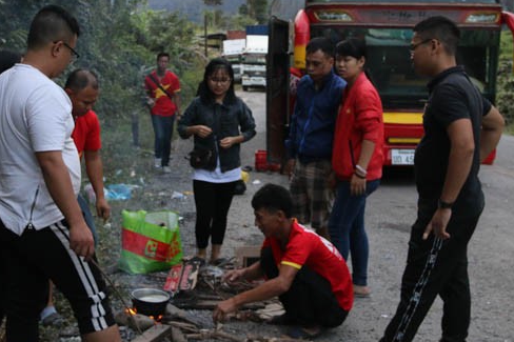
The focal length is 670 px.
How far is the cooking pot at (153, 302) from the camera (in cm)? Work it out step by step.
Edges: (130, 299), (170, 299)
Real size ≈ 25.0 cm
Size in the image = 170 - 130 = 40 px
Distance = focal length · real size / size in the image = 670 · 25.0 / 40 = 418.8 cm
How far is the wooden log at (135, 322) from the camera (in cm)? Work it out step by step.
Edges: (115, 313), (149, 328)
Real size ≈ 23.7 cm
Size in the image = √((149 - 115)² + (328 - 313)²) = 37 px
Distance = focal length · real size / size in the image = 670 · 23.7 / 37 = 429.2 cm
